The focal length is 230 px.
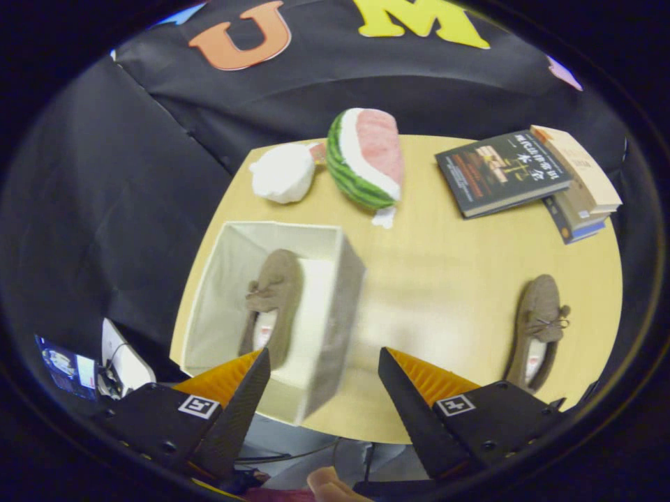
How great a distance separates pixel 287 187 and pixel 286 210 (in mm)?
86

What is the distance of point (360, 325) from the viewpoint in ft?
1.166

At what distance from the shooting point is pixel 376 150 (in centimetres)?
36.1

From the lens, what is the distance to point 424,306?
33.9cm

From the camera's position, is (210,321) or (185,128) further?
(185,128)

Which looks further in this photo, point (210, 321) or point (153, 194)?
point (153, 194)

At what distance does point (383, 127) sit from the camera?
1.284ft

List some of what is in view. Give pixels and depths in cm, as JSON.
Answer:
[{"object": "open beige fabric storage box", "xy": [343, 279], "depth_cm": 26.8}, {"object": "wooden table", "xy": [435, 279], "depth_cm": 35.4}, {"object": "watermelon-slice plush", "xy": [366, 159], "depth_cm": 35.9}]

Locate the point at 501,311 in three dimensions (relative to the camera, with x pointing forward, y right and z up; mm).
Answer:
(290, 284, -116)

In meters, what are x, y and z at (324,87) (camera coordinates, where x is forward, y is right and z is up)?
(0.479, -0.025, 0.545)

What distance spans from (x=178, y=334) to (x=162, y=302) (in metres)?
0.505

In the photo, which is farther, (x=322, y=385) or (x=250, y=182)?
(x=250, y=182)

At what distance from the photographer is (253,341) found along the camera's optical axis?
37.6cm

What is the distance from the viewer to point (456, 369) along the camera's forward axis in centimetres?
27.1

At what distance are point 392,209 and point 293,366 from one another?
0.390 meters

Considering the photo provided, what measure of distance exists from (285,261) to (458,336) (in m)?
0.331

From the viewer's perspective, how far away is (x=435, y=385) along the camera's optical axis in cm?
8.4

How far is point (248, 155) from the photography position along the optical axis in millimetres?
708
